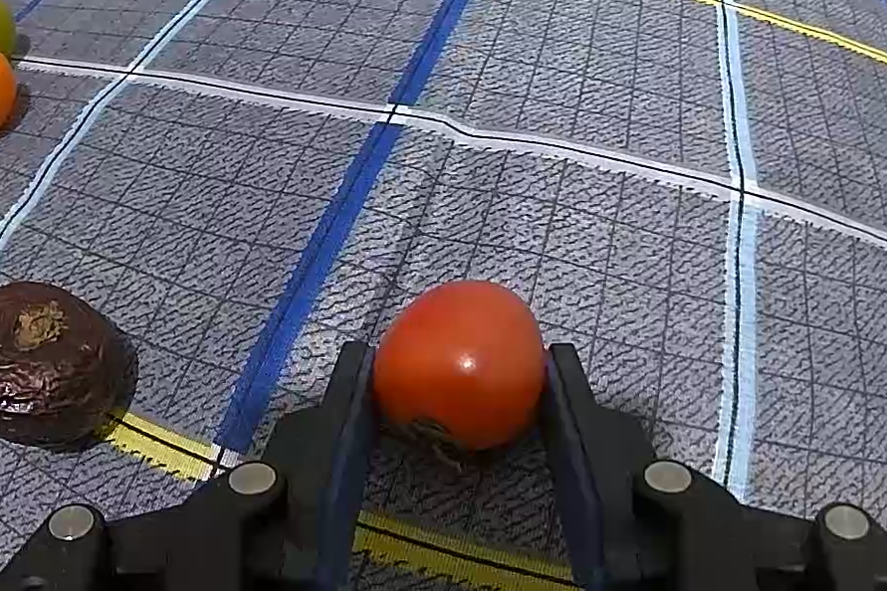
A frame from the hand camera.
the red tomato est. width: 3.1 cm
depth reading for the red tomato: 10.1 cm
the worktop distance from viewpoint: 18.8 cm
